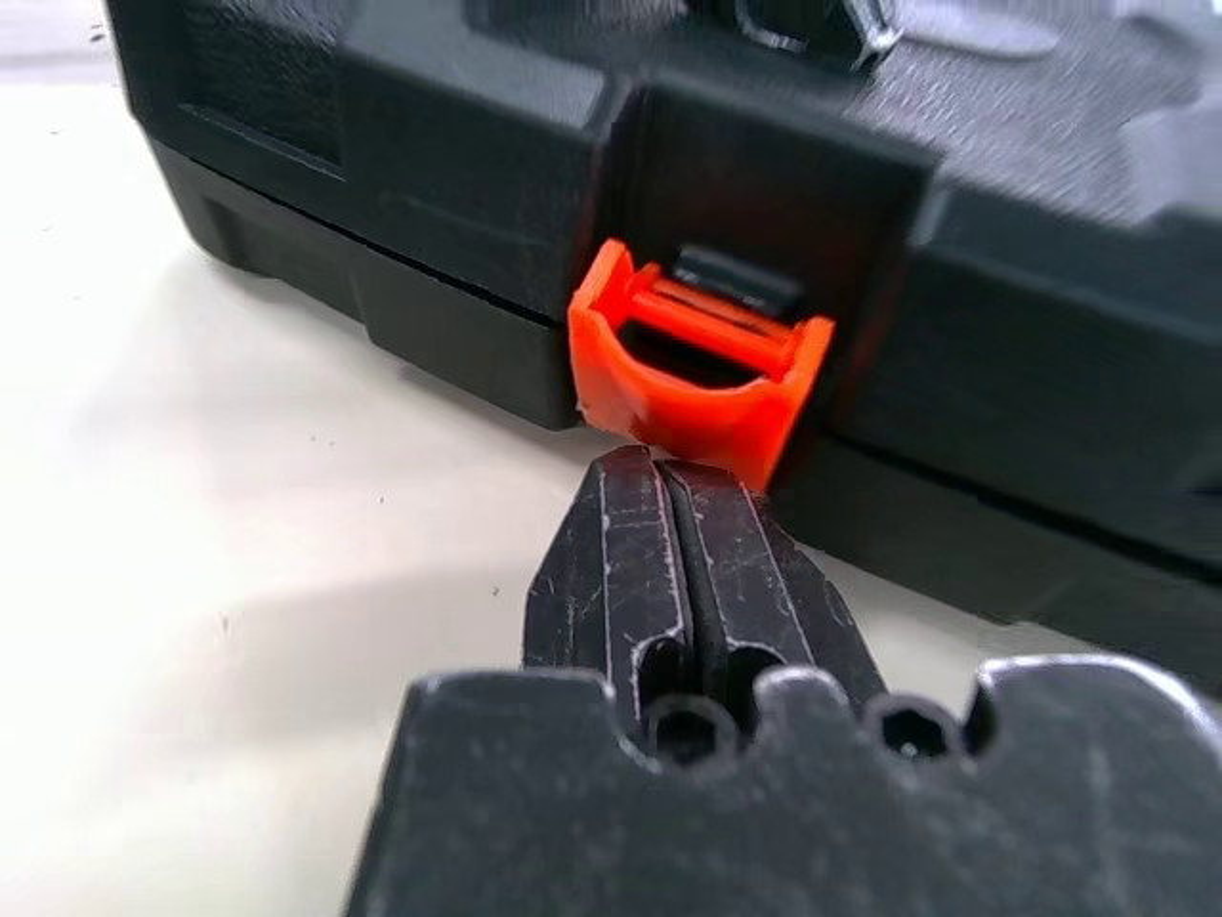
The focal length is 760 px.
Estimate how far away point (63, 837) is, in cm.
8.8
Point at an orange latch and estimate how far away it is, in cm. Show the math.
Pixel: (732, 428)
Edge pixels: (570, 317), (801, 407)
Size in pixels = √((801 - 570)² + (407 - 317)²) = 248 px
Actual size ≈ 3.2 cm
Depth = focal length × actual size / size in pixels = 760 × 3.2 / 248 = 9.8 cm
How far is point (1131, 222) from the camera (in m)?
0.08
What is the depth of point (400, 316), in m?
0.13
